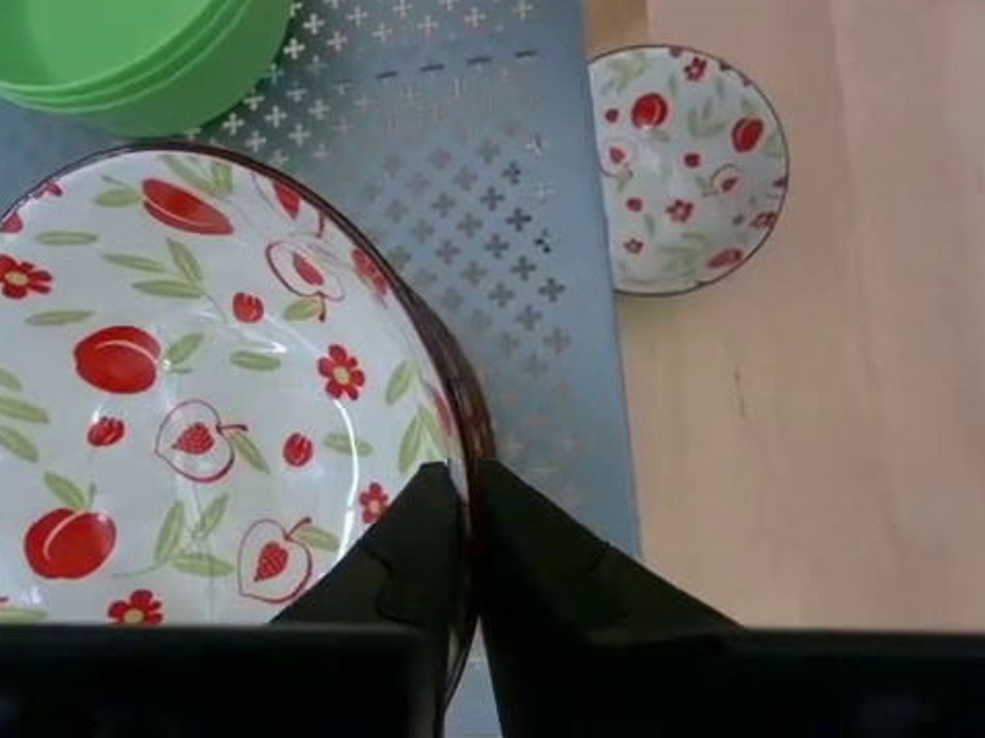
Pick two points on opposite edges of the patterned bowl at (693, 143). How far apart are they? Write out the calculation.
Real size ≈ 11.4 cm
Edges: (681, 48), (707, 284)
Size in the image = √((707 - 681)² + (284 - 48)²) = 237 px
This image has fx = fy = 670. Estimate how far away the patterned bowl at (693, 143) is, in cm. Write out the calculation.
Depth = focal length × real size / size in the image = 670 × 11.4 / 237 = 32.2 cm
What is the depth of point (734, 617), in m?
0.336
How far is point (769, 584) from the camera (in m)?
0.334
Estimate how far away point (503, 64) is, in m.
0.223
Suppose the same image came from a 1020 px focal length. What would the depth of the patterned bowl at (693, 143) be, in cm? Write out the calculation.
Depth = focal length × real size / size in the image = 1020 × 11.4 / 237 = 49.1 cm
